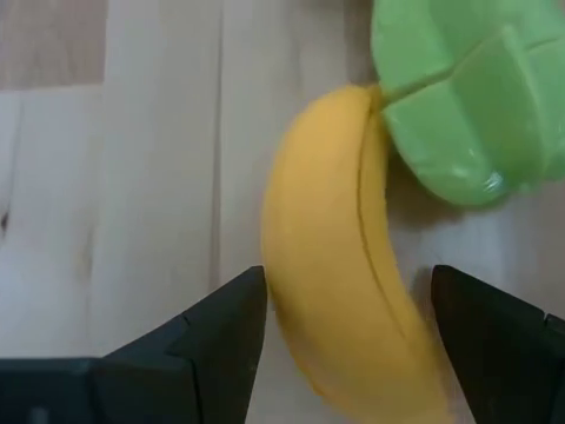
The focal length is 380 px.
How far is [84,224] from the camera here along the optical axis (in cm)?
13.5

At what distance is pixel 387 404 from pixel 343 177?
5.6 centimetres

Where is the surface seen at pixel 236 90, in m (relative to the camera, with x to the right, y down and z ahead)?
(-0.016, -0.042, 0.134)

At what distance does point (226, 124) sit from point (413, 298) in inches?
3.27

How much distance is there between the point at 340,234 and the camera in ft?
0.296

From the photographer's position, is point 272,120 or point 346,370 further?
point 272,120

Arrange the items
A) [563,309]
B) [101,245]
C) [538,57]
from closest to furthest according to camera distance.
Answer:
[538,57] < [563,309] < [101,245]

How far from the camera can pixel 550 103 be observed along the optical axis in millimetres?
82

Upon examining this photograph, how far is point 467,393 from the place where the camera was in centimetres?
8.3

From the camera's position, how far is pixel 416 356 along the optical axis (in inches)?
3.44

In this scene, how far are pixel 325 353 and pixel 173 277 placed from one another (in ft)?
0.193

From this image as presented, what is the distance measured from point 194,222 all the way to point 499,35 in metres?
0.101

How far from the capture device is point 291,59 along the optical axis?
0.132 metres

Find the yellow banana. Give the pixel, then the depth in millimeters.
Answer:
[343,319], 89 millimeters

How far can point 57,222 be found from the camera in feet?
0.448

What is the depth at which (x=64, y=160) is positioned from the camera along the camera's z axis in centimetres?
14.0

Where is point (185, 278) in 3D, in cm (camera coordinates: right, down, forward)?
(-3.1, 2.1, 12.6)

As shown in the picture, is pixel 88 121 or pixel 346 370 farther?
pixel 88 121
